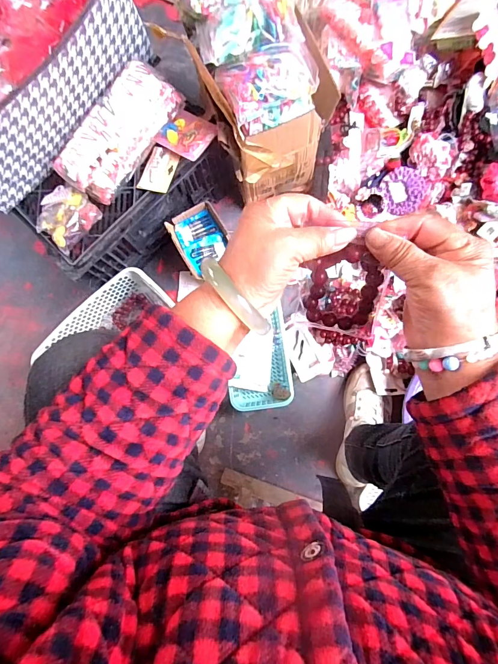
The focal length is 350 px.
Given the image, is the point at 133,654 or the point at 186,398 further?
the point at 186,398

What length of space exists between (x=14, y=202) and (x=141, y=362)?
1.930 ft

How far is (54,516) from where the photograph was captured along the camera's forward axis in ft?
0.76

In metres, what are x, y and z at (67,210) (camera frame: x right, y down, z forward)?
(-0.312, -0.208, 0.602)

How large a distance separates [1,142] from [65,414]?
49.2cm

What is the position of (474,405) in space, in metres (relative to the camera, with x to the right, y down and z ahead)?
(0.143, 0.047, 0.223)

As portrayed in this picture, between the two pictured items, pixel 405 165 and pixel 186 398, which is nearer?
pixel 186 398

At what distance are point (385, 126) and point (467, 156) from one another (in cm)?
19.1

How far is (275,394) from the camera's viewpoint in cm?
75.3

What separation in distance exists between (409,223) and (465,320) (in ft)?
0.26

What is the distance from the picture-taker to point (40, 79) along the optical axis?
0.49 meters

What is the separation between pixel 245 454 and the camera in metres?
0.75

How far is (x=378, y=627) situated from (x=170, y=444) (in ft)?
0.53

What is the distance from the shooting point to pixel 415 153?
2.507 ft

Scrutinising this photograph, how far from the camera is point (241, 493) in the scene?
2.290 feet

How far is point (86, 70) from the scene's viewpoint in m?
0.55

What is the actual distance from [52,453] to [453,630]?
26.4 cm

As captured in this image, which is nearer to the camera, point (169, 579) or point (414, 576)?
point (169, 579)

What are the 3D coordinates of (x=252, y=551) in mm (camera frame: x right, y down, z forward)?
(2, 136, 217)

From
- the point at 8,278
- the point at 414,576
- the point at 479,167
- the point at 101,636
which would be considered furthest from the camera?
the point at 8,278

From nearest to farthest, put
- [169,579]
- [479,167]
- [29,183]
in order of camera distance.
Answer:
[169,579] < [29,183] < [479,167]

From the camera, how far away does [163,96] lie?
58.3cm

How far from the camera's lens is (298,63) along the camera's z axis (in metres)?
0.53
